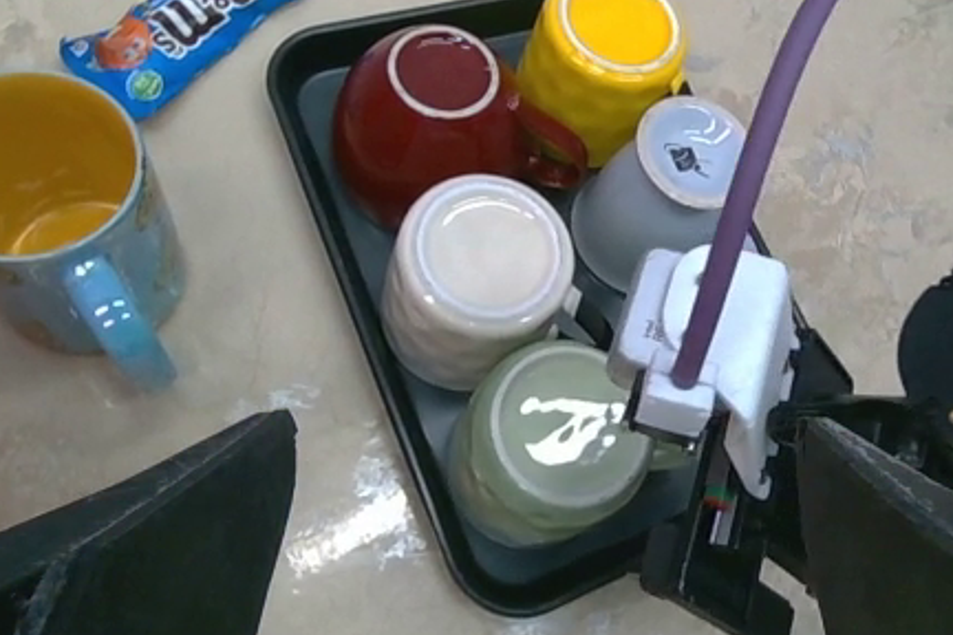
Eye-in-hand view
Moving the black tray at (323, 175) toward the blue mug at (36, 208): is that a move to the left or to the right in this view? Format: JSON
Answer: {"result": "left"}
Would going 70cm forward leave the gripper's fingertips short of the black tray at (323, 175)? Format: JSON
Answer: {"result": false}
